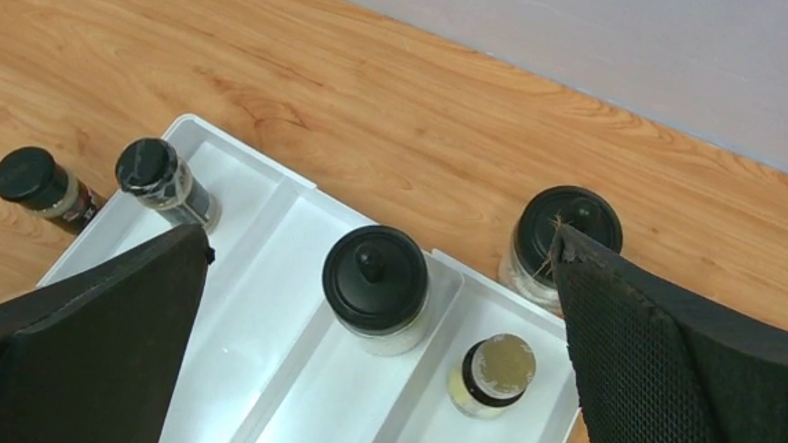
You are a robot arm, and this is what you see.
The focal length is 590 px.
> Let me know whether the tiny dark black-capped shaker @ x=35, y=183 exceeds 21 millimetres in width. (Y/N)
Y
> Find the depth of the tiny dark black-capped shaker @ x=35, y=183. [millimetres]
392
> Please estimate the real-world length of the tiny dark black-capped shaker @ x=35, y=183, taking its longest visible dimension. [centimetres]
7.4
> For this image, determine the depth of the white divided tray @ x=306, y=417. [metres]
0.417
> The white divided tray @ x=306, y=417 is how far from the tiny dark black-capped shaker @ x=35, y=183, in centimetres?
24.4
